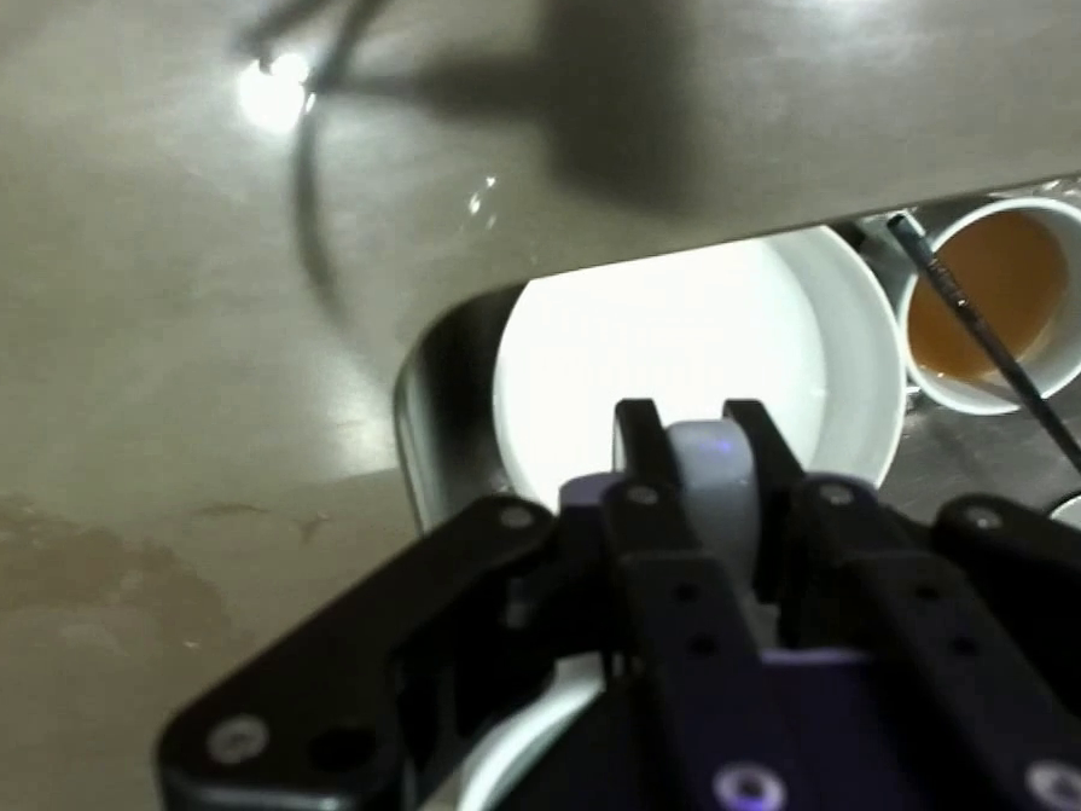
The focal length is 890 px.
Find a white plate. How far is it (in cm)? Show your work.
Location: (748, 319)
Endpoints: (495, 381), (898, 352)
Size in the image = √((898 − 495)² + (381 − 352)²) = 404 px
True size ≈ 15.9 cm
Depth = focal length × true size / size in the image = 890 × 15.9 / 404 = 35.0 cm
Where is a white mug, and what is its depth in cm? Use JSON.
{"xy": [1064, 349], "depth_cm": 36.4}
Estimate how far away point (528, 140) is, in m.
0.204
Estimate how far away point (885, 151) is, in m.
0.209
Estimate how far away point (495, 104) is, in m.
0.201
